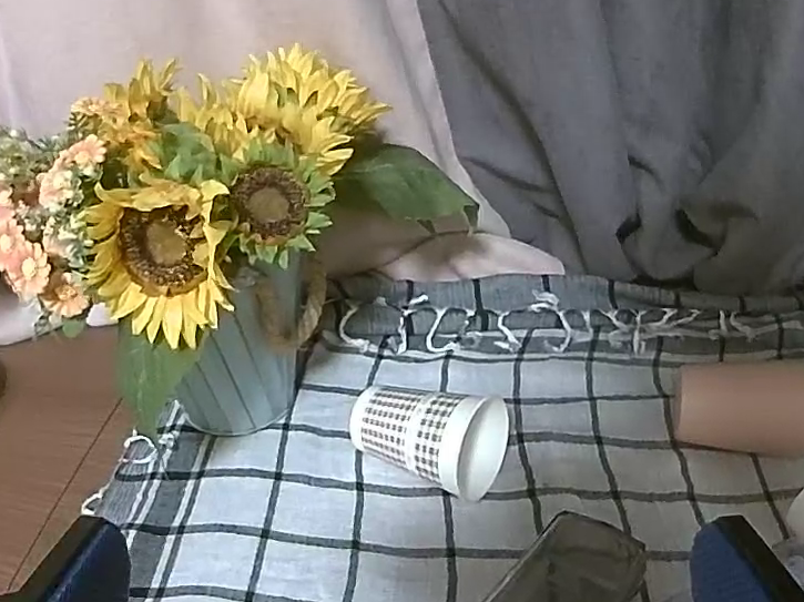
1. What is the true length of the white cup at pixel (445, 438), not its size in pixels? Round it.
0.11 metres
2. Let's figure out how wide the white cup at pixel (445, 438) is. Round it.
0.06 metres
